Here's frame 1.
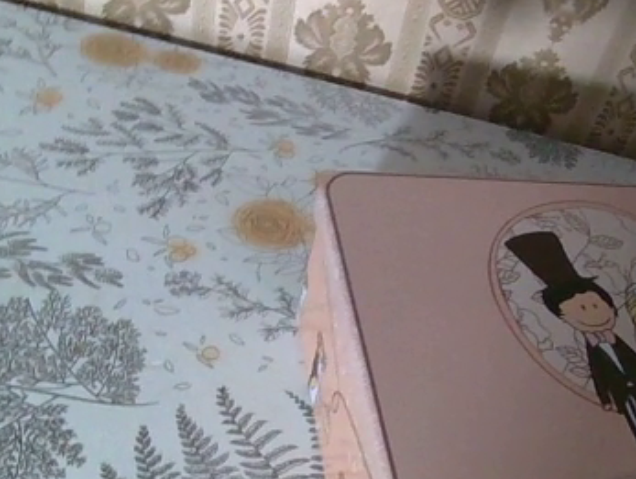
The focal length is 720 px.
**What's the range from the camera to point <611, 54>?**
19.2 inches.

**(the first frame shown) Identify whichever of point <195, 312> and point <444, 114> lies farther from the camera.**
Point <444, 114>.

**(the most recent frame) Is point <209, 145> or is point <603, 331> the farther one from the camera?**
Point <209, 145>.

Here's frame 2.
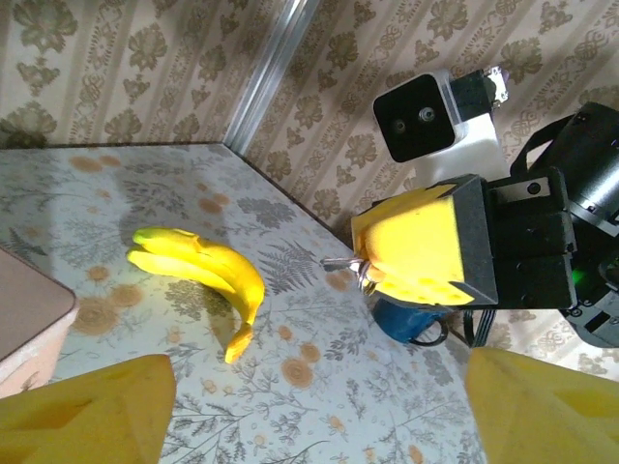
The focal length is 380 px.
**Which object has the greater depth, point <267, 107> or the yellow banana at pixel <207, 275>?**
Point <267, 107>.

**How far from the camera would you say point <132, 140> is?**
25.4 inches.

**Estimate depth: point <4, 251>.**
10.2 inches.

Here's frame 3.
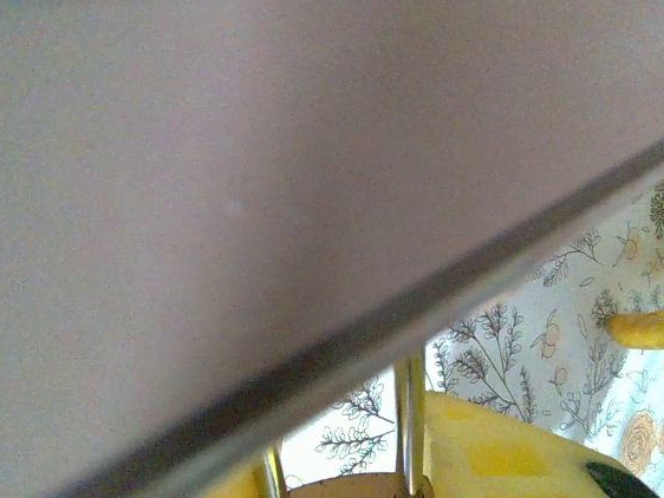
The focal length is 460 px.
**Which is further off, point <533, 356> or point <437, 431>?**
Point <533, 356>.

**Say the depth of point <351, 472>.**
5.1 inches.

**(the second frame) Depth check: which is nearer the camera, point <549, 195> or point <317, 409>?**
Point <549, 195>.

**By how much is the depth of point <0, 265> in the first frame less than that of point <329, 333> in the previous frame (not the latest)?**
6.1 inches.

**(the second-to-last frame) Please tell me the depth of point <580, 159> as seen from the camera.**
8.7 inches.

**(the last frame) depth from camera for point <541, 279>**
6.7 inches.

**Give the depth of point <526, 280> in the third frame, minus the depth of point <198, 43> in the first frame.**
-14.5 inches.

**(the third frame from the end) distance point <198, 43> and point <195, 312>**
9.9 inches.

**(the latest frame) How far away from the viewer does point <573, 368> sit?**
7.4 inches.

